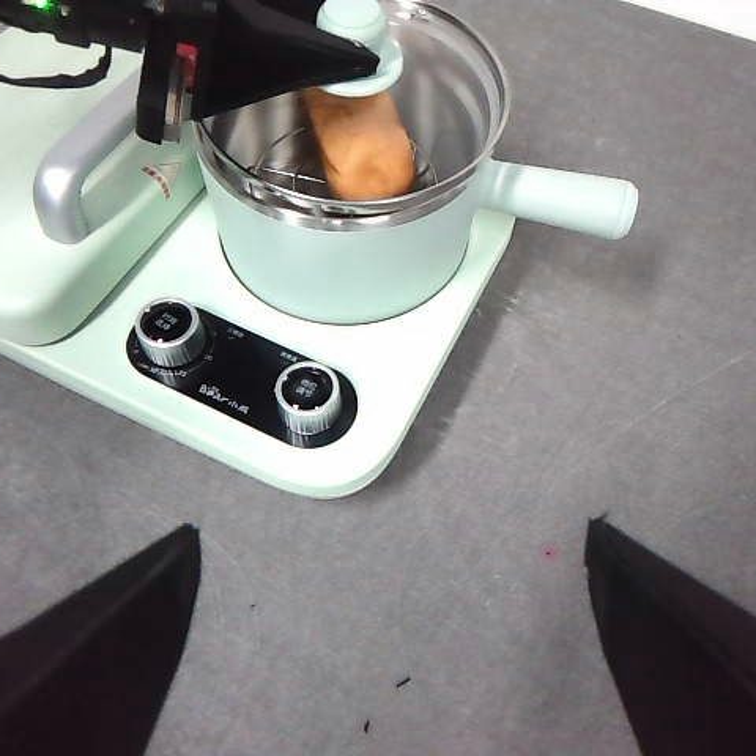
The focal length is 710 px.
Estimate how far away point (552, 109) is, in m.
0.587
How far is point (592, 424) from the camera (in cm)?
44.1
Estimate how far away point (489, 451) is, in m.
0.428
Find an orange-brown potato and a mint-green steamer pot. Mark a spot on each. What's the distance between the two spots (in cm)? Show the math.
Orange-brown potato: pixel (366, 145), depth ≈ 36.2 cm
Mint-green steamer pot: pixel (323, 259), depth ≈ 35.3 cm
Offset across the image ≈ 6.3 cm
Depth offset = 36.2 - 35.3 = 0.9 cm
Total distance = √(offset across the image² + depth offset²) = √(6.3² + 0.9²) = 6.4 cm
